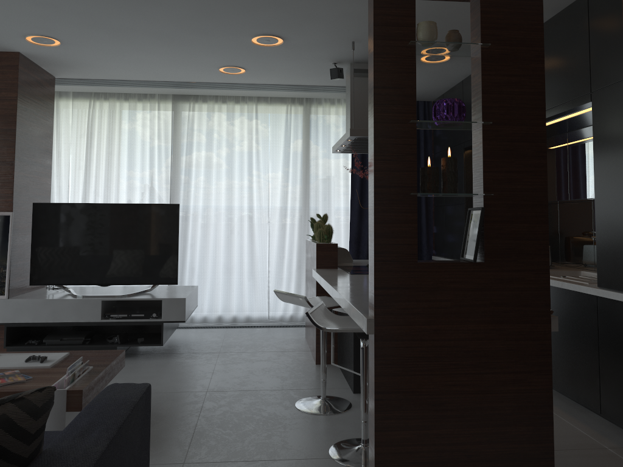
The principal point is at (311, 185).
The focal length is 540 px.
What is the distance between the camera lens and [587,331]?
10.6ft

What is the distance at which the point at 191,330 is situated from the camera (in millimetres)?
5614

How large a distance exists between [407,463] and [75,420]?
1225 millimetres

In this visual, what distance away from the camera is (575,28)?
341cm

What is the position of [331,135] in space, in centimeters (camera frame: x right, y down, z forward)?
(23, -58, 625)

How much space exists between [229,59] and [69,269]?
89.1 inches

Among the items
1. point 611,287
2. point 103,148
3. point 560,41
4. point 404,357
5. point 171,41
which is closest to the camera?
point 404,357

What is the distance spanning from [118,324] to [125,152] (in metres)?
2.31

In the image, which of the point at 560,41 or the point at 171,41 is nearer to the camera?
the point at 560,41

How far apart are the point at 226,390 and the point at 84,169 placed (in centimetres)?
346

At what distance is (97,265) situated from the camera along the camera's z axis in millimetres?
4600

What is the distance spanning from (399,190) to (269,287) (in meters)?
4.13

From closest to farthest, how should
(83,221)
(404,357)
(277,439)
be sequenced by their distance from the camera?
(404,357), (277,439), (83,221)

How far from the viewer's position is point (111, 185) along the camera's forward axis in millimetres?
5973

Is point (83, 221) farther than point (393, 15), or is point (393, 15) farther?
point (83, 221)

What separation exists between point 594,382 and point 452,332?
1630 millimetres

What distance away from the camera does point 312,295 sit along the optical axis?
463 centimetres

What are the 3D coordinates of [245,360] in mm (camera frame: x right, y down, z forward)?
(-543, 1437, 4417)

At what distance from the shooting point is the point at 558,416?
3.16 metres

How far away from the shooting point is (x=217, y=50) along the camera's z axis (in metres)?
4.46

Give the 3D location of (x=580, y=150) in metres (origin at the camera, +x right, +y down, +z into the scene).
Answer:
(2.07, -0.27, 4.15)

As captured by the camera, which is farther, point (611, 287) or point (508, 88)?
point (611, 287)

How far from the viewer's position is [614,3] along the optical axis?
303cm
